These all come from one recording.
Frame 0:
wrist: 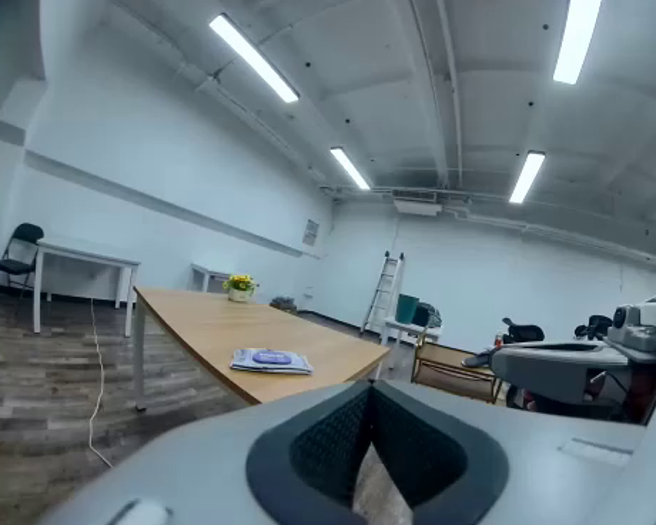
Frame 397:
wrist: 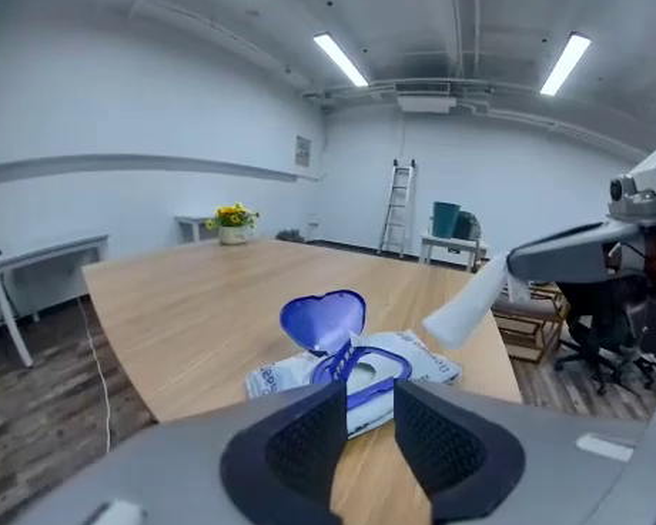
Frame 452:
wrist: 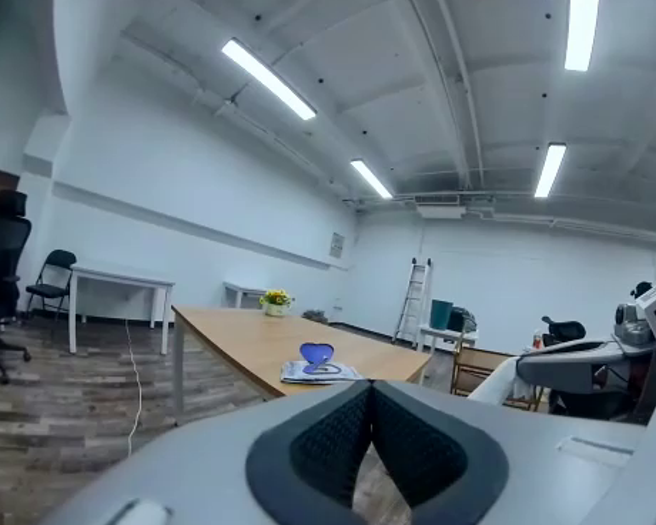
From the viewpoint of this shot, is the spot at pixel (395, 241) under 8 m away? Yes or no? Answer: Yes
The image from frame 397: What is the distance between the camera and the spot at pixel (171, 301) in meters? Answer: 0.39
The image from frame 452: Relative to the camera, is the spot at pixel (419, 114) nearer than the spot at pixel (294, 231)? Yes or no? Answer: Yes
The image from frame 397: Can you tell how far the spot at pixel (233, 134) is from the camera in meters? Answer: 2.81
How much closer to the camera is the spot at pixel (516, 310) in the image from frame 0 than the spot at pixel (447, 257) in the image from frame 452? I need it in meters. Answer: 1.02
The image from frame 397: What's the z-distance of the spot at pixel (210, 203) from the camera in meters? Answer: 2.88
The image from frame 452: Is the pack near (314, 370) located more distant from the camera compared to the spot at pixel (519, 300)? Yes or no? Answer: No
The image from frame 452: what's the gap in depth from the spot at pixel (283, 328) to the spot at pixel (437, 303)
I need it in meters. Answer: 0.74
